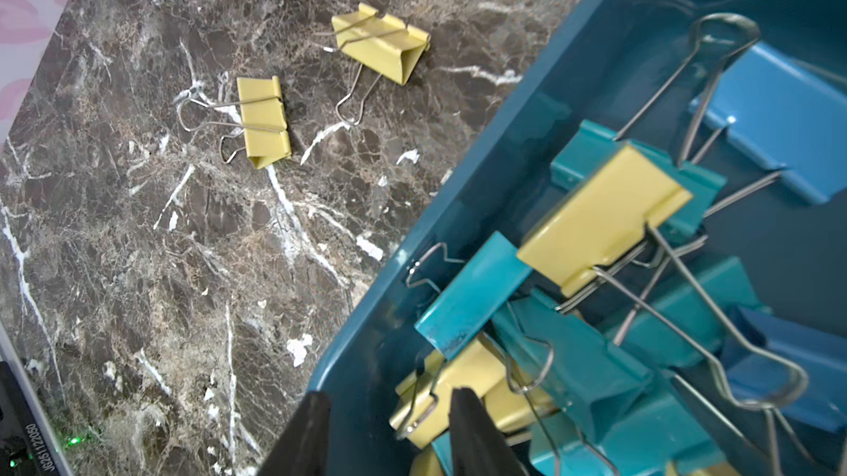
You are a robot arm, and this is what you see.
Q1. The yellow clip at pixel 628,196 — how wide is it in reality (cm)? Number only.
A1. 2.7

